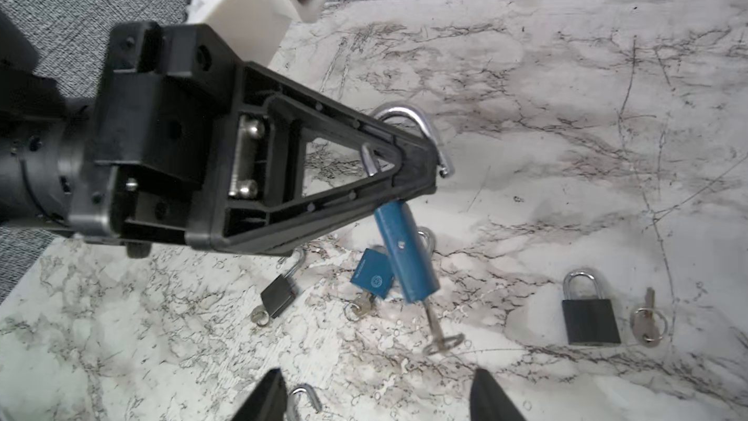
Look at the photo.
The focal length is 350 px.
### If someone meant to list the held blue padlock @ <408, 251> and the closed black padlock @ <590, 314> from right to left but mistakenly went left to right, which would they name first, the closed black padlock @ <590, 314> or the held blue padlock @ <408, 251>?
the held blue padlock

### Would the closed black padlock @ <590, 314> lead if the closed black padlock @ <590, 314> and the held blue padlock @ <408, 251> got reeled in toward the camera together?
no

### If the camera were pointing due south, would the held blue padlock @ <408, 251> be west or east of the closed black padlock @ <590, 314>?
east

### At a constant speed, which of the held blue padlock @ <408, 251> or the closed black padlock @ <590, 314> would the camera reach sooner if heading straight for it?
the held blue padlock

